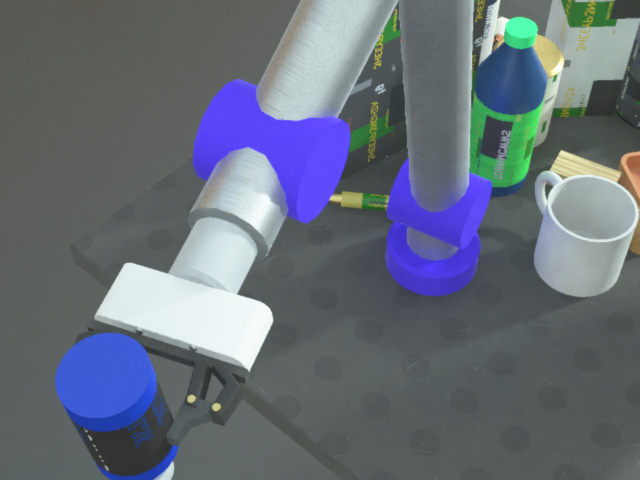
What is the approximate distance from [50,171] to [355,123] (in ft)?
3.437

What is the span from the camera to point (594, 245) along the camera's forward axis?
1.055m

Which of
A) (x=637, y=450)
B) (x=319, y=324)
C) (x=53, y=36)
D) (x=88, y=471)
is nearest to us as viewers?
(x=637, y=450)

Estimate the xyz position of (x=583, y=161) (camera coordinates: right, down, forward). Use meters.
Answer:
(0.278, -0.083, 1.205)

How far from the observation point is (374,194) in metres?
1.179

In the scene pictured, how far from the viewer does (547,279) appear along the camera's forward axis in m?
1.120

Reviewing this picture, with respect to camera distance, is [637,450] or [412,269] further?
[412,269]

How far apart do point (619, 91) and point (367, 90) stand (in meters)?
0.313

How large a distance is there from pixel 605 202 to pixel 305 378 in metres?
0.345

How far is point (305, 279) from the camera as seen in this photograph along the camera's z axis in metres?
1.123

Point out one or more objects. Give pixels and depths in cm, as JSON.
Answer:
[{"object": "mug", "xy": [586, 218], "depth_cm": 114.8}]

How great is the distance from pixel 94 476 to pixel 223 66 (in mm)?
915

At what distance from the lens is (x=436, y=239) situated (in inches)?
42.22

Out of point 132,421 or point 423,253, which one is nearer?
point 132,421

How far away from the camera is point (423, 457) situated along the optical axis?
3.273 ft

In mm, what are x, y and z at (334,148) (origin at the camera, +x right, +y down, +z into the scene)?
(9, -58, 717)

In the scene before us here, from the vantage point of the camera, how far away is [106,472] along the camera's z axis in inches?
24.55

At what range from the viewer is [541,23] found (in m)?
1.384
